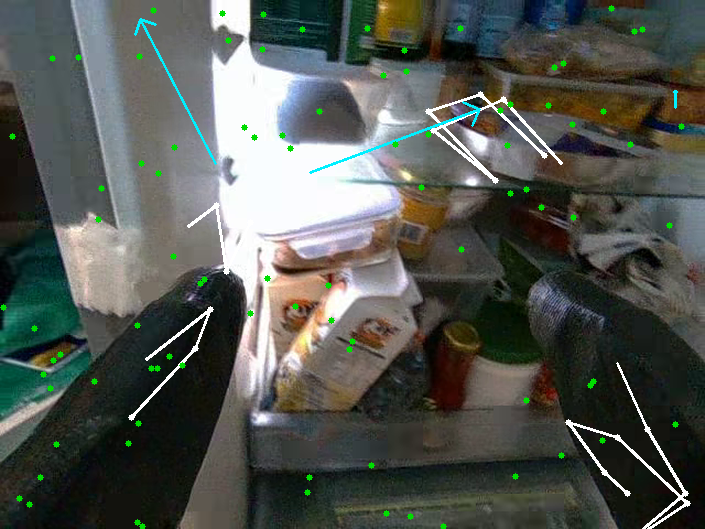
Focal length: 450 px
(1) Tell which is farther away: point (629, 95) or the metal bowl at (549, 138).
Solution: point (629, 95)
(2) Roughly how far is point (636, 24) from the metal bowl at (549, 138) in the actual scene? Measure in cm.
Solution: 28.5
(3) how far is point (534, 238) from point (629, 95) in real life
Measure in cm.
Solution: 18.1
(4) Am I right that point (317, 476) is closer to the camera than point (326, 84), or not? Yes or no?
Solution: no
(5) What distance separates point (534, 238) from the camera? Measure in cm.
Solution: 53.8
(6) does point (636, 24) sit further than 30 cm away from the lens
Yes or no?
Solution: yes
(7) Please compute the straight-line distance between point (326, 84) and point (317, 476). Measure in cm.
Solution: 41.5
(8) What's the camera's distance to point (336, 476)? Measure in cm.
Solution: 50.3
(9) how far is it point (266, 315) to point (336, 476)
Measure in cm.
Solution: 20.1
